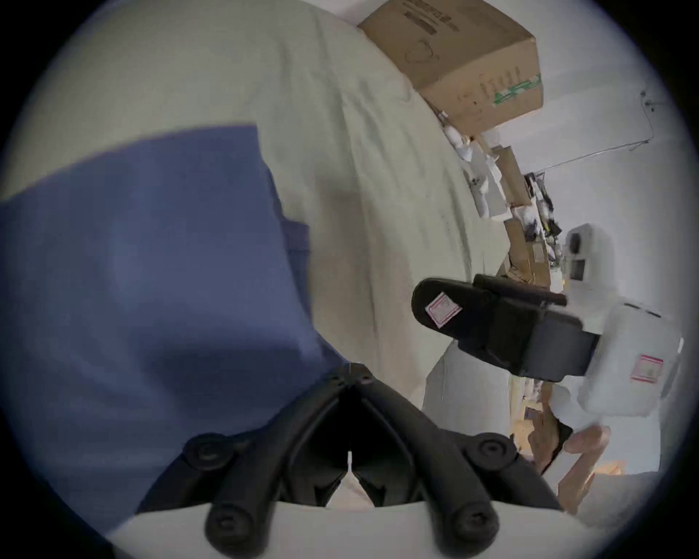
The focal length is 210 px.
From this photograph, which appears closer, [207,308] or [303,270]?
[207,308]

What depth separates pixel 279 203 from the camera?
10.7 cm

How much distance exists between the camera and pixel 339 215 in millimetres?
134

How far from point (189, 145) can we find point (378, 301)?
15.7 centimetres

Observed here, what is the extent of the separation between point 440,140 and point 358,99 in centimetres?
29.4

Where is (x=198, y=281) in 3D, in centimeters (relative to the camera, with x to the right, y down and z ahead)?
(-6.6, 0.1, 7.5)

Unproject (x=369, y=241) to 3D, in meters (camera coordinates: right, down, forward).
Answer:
(0.014, -0.029, 0.148)

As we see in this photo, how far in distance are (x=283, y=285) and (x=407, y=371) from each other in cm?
12.4

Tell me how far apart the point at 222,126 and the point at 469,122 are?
0.991 meters

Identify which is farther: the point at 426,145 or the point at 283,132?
the point at 426,145

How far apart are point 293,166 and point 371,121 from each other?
0.145 meters

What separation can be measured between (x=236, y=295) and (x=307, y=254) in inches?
1.78

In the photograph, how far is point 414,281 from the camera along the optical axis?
17.7 centimetres

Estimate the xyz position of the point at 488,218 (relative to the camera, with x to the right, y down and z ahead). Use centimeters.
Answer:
(40.8, -18.1, 50.7)

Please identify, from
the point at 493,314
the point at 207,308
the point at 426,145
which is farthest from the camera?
the point at 426,145

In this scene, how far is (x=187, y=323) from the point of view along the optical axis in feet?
0.226

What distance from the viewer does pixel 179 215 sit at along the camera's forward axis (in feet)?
0.237

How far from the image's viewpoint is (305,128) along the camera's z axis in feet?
0.424

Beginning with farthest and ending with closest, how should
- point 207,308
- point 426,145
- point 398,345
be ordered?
1. point 426,145
2. point 398,345
3. point 207,308

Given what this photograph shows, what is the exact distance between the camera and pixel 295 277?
107 mm

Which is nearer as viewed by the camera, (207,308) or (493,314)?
(207,308)

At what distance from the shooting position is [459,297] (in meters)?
0.115

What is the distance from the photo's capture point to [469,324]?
0.110m
